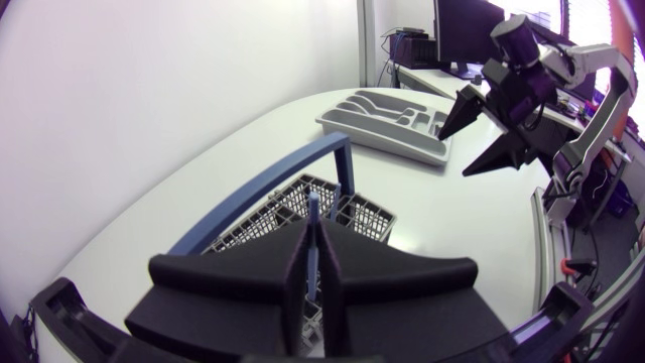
[INFO] camera-to-surface at (328,77) distance: 111.1 centimetres
[INFO] the surface at (153,114) depth beyond the surface at (315,151): 29.6 centimetres
[INFO] the surface at (466,228) vs the surface at (401,66) farther: the surface at (401,66)
[INFO] Euclidean the surface at (328,77)–the surface at (153,114): 85.6 centimetres
[INFO] the surface at (307,186) ↔ the surface at (401,66) distance: 129.6 centimetres
[INFO] the surface at (476,223) distance from the surface at (315,151): 36.0 centimetres
[INFO] the surface at (307,186) depth from viewpoint: 30.6 centimetres
